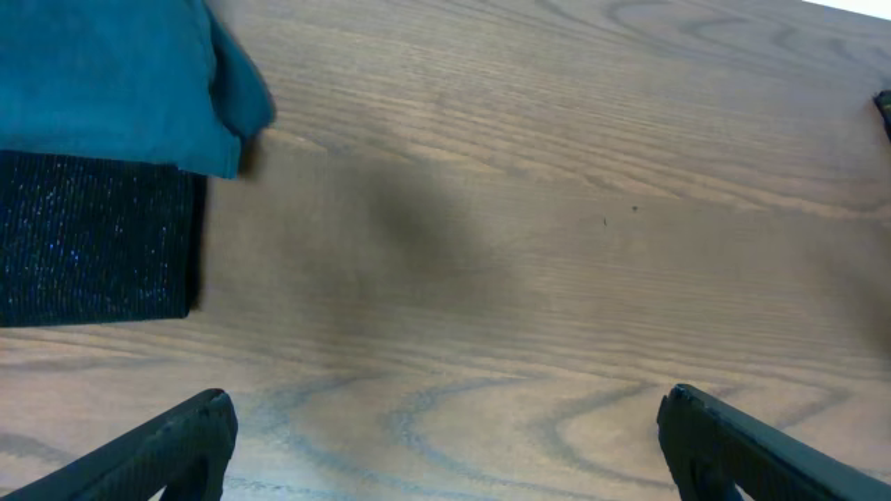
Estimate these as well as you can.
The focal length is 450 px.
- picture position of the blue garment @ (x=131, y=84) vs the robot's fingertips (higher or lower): Higher.
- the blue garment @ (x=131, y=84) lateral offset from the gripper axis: 0.188 m left.
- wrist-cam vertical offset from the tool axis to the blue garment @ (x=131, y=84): 0.044 m up.
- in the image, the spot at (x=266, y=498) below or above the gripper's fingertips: Below.
